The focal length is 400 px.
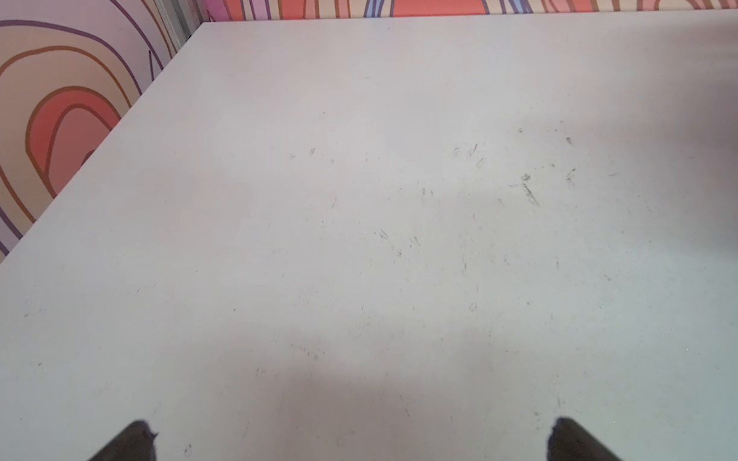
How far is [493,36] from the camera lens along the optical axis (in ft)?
1.128

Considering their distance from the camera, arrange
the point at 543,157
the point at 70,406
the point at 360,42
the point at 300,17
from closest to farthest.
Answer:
the point at 70,406
the point at 543,157
the point at 360,42
the point at 300,17

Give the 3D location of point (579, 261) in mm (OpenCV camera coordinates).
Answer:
(103, 14, 205)

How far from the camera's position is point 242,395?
177mm

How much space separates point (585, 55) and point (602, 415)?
0.841 ft

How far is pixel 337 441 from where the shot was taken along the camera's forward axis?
0.536 feet

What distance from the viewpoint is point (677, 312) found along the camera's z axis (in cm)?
18.5

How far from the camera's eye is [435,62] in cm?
32.8

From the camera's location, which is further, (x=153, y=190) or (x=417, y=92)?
(x=417, y=92)

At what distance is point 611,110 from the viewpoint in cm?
27.2

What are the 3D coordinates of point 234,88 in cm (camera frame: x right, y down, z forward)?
(-11.3, -11.2, 33.2)

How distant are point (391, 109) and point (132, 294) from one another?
202 millimetres

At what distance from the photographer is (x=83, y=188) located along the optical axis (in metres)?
0.270

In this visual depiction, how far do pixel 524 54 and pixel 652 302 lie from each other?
21.0 centimetres

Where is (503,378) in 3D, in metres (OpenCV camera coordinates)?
(0.056, 0.058, 0.174)

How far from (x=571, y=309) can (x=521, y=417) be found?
0.054 metres

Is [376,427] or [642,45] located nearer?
[376,427]

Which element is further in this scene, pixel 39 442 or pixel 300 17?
pixel 300 17

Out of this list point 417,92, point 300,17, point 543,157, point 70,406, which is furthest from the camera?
point 300,17

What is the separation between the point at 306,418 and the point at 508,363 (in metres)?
0.088

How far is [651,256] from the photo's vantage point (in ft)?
0.668

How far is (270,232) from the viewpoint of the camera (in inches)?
9.16

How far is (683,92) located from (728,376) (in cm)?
19.0
